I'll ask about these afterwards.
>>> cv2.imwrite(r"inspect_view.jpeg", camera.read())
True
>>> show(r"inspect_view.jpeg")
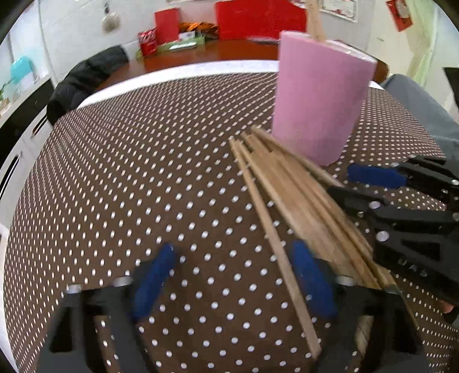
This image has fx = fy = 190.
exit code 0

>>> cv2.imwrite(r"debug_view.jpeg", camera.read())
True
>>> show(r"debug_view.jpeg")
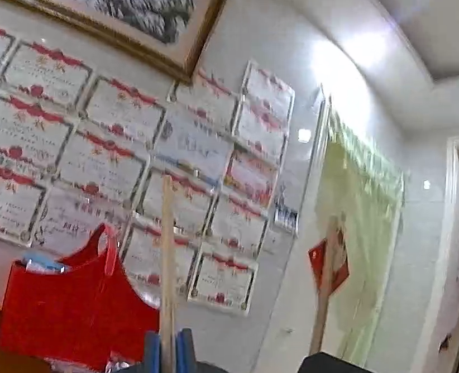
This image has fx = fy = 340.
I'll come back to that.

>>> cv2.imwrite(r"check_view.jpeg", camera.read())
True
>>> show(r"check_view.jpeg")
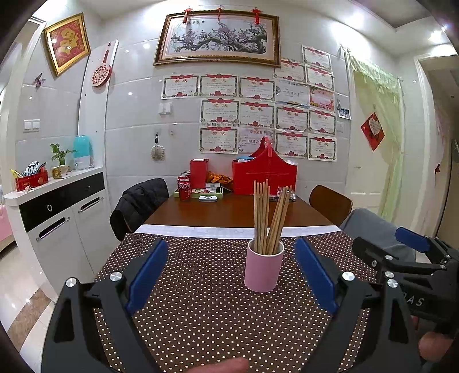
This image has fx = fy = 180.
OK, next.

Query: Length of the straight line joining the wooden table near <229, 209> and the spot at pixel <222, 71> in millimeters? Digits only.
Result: 976
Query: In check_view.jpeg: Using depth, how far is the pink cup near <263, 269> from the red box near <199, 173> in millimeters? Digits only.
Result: 868
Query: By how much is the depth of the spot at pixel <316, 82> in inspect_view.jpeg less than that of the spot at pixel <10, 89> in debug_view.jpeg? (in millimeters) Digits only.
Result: 730
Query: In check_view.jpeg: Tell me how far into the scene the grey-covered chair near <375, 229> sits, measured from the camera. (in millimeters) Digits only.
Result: 538
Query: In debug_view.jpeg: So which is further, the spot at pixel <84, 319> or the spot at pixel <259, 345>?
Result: spot at pixel <259, 345>
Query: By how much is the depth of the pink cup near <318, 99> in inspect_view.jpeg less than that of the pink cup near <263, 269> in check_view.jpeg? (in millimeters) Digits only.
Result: 227
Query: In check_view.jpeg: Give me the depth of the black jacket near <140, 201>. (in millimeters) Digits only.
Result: 787
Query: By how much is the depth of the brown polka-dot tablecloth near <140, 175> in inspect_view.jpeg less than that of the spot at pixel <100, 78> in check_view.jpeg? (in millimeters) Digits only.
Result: 751
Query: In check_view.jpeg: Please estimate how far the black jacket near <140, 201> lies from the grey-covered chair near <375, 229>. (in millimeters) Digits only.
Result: 1073
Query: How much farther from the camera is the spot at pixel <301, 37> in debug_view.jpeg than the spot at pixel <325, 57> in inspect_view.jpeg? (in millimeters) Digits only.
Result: 1566
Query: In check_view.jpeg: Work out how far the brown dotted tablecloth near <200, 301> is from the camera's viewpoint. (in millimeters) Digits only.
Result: 319
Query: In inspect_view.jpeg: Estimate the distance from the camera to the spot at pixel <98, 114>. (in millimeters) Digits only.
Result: 249
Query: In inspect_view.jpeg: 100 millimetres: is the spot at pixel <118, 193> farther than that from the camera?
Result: Yes
